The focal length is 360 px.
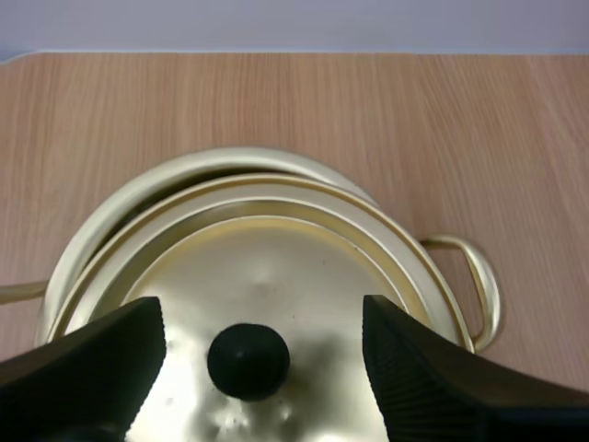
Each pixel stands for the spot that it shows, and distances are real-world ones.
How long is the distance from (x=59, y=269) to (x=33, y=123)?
15.3 centimetres

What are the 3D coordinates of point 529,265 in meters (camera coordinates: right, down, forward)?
(0.154, 0.031, 0.239)

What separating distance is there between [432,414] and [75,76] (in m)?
0.299

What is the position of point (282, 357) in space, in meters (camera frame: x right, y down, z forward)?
(-0.007, 0.053, 0.137)

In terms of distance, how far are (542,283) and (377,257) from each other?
0.489 feet

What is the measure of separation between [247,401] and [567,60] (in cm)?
34.8

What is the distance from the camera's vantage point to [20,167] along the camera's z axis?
9.14 inches

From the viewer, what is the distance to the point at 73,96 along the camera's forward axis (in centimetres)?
25.0

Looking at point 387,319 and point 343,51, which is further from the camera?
point 343,51

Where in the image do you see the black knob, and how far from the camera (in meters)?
[249,360], 0.132 meters

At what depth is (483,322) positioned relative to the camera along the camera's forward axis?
0.226 meters

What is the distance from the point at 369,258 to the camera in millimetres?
162

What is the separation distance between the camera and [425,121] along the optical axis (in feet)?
0.870

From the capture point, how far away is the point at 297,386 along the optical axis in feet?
0.468

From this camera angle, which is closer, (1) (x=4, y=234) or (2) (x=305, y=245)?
(2) (x=305, y=245)

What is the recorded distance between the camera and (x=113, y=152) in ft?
0.789

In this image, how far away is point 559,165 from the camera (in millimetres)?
262

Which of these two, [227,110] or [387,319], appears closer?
[387,319]
